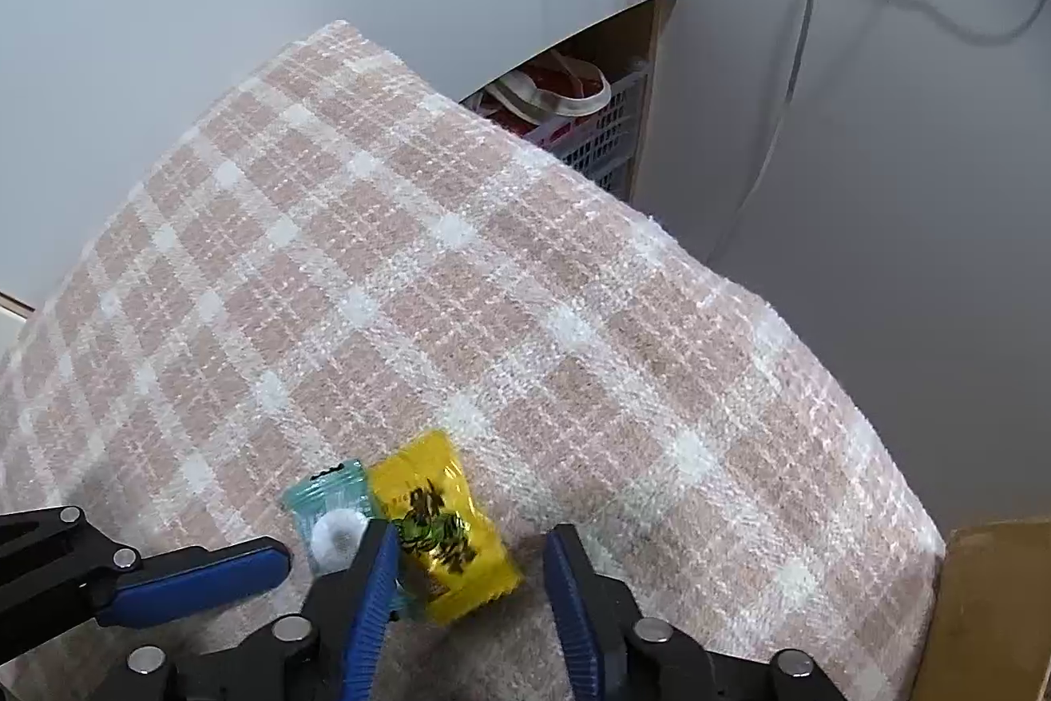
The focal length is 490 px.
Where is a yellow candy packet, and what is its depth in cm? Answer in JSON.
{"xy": [455, 547], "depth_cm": 11.9}
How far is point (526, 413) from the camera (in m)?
0.131
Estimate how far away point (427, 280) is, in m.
0.146
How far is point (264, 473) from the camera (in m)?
0.143
